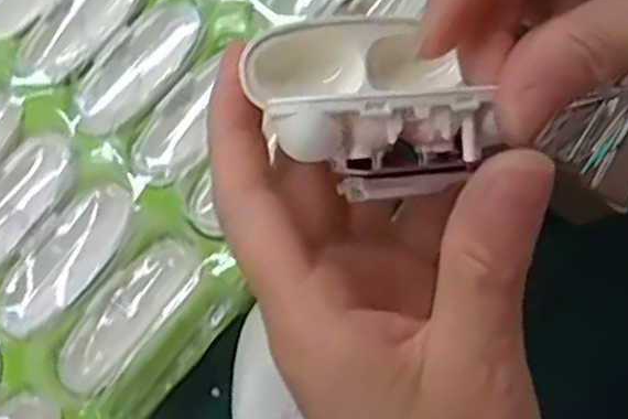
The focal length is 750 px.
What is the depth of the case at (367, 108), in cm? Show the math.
Edges: (243, 88), (495, 88)
Real size ≈ 6.4 cm
Size in pixels = 495 − 243 = 252 px
Distance = focal length × real size / size in pixels = 750 × 6.4 / 252 = 19.0 cm
